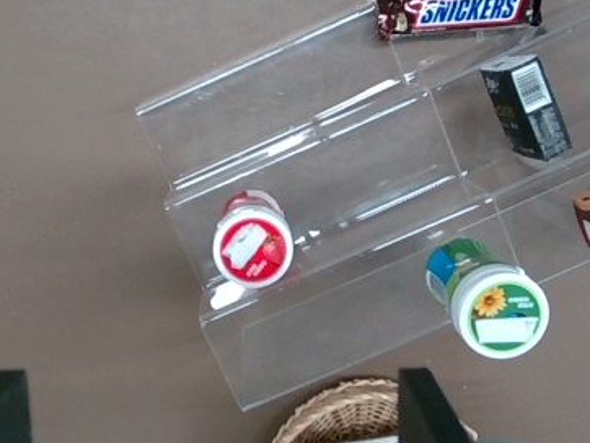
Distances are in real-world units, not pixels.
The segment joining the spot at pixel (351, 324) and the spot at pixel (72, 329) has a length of 0.268 m.
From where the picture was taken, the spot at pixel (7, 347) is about 0.615 m away.
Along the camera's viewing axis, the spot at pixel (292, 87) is 0.567 m out.
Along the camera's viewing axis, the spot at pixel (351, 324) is 0.534 m out.
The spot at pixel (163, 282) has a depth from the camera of 0.610 m.
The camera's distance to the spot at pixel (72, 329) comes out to 0.615 m.
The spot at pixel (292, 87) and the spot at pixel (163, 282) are 0.218 m apart.
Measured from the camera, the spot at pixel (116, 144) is 0.575 m away.
